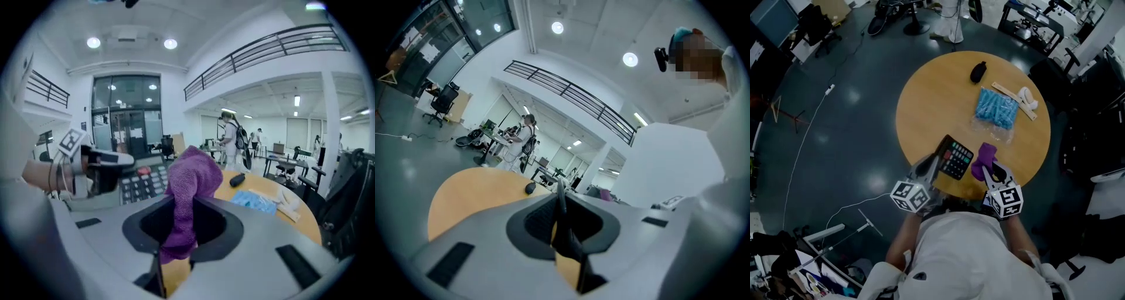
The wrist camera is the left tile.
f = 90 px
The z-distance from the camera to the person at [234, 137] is 164 cm.
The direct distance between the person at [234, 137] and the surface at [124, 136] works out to 440 cm.
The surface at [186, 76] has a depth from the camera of 407 cm.
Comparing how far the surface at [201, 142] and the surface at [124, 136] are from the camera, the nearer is the surface at [124, 136].
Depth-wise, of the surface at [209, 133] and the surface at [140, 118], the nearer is the surface at [140, 118].
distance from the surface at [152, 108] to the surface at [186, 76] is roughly 268 cm
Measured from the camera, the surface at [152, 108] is 404 cm away.
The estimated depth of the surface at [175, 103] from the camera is 427 cm.
